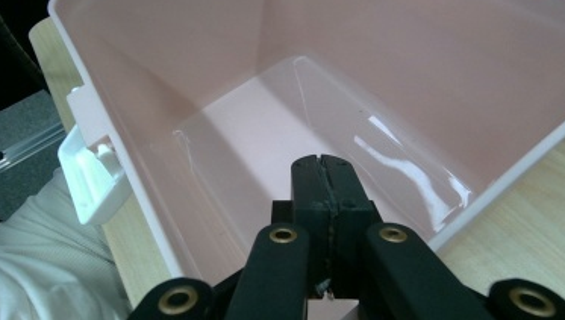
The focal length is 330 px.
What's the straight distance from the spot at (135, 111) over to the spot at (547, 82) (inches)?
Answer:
9.5 in.
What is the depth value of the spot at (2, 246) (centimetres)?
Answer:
32.0 cm.
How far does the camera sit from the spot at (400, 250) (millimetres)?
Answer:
64 mm.
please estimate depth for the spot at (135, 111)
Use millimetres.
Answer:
238 mm.
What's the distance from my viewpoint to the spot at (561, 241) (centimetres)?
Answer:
18.5 cm.
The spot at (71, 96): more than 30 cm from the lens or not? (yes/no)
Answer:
No.
